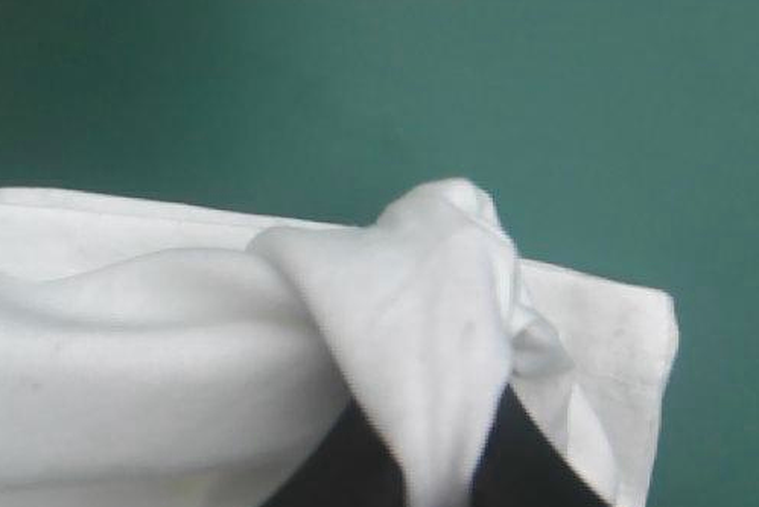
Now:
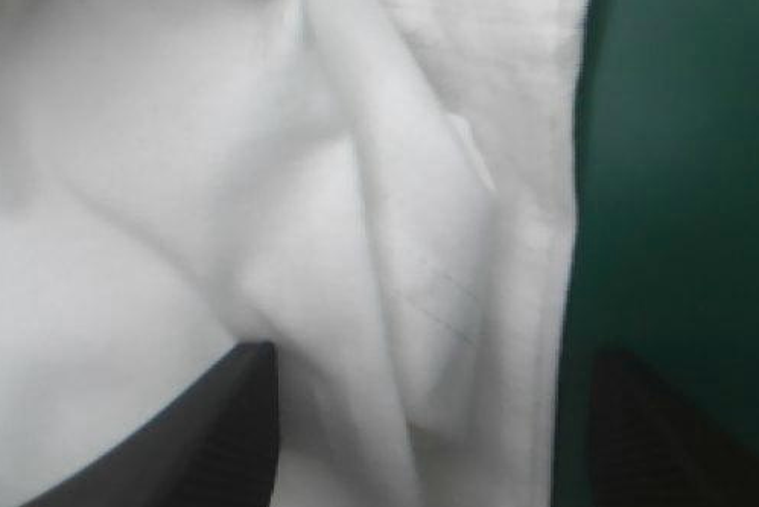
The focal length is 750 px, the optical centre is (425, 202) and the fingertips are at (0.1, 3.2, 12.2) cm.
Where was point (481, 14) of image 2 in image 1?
[609, 349]
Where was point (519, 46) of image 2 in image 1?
[638, 373]
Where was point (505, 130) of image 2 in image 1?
[612, 428]
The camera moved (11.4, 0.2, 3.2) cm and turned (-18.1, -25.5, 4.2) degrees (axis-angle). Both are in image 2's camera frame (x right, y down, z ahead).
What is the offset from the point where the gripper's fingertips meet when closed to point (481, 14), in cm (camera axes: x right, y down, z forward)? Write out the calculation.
Match in image 1: (609, 349)
Lens distortion: small
Without the rotation = (609, 349) rotated by (18.1, 25.5, -4.2) degrees = (1040, 80)
Disparity in x = 1040 - 481 = 559 px
Pixels from centre = 1040 - 425 = 615 px
Depth = (focal length * move right - pixels from centre * move ahead) / disparity = (750 * 11.4 - 615 * 3.2) / 559 = (8550 - 1968) / 559 = 6582 / 559 = 11.8 cm
Right of the camera = (x - centre x) * depth / focal length = (481 - 425) * 11.8 / 750 = 0.9 cm
Down from the camera = (y - centre y) * depth / focal length = (14 - 202) * 11.8 / 750 = -3.0 cm
Offset = (right, down, depth) - fingertips = (0.9, -3.0, 11.8) - (0.1, 3.2, 12.2) = (0.8, -6.2, -0.4) cm
Between the fingers? no
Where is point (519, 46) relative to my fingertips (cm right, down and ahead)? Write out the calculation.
Match in image 1: (638, 373)
Lens distortion: small
Without the rotation = (638, 373) rotated by (18.1, 25.5, -4.2) degrees = (1083, 108)
Disparity in x = 1083 - 519 = 564 px
Pixels from centre = 1083 - 425 = 658 px
Depth = (focal length * move right - pixels from centre * move ahead) / disparity = (750 * 11.4 - 658 * 3.2) / 564 = (8550 - 2105.6) / 564 = 6444.4 / 564 = 11.4 cm
Right of the camera = (x - centre x) * depth / focal length = (519 - 425) * 11.4 / 750 = 1.4 cm
Down from the camera = (y - centre y) * depth / focal length = (46 - 202) * 11.4 / 750 = -2.4 cm
Offset = (right, down, depth) - fingertips = (1.4, -2.4, 11.4) - (0.1, 3.2, 12.2) = (1.3, -5.6, -0.8) cm
Between the fingers? no
